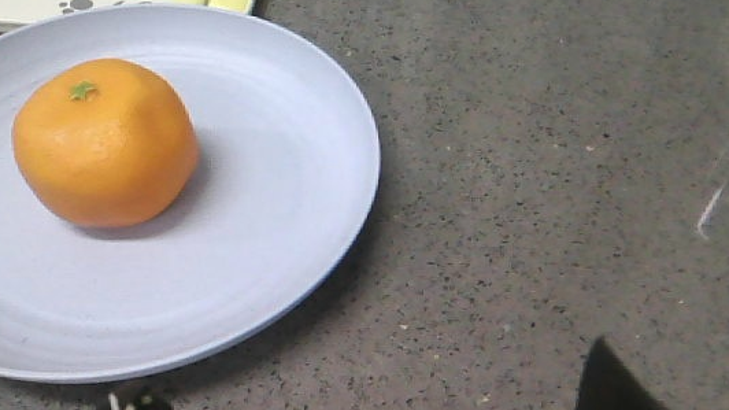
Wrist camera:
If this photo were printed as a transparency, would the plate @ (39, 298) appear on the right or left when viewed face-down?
right

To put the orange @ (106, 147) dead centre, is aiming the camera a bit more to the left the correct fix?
yes

